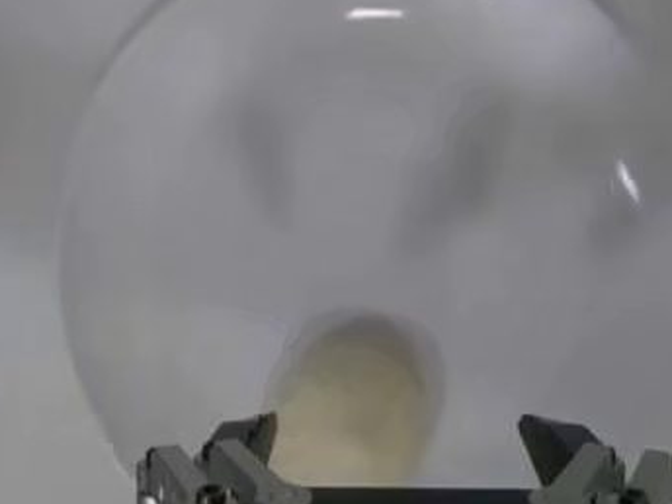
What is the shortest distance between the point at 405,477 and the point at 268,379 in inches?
3.41

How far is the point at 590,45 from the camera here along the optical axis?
314mm

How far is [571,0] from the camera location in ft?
1.023

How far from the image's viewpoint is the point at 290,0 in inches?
12.18

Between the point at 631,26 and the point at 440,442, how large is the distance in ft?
0.780

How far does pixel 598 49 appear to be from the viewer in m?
0.314

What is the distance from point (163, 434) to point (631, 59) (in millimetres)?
299

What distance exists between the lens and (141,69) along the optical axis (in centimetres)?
30.3

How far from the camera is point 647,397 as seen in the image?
0.325 m

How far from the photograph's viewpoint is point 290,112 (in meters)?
0.317

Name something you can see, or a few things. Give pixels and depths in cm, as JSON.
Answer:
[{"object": "baozi", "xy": [354, 393], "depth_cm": 32.2}]

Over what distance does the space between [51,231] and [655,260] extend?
304 mm

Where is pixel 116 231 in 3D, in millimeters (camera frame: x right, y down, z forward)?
(-103, -9, 308)

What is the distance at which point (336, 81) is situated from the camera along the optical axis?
1.041 ft

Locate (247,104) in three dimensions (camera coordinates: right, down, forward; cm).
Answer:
(-4.3, -7.1, 31.5)
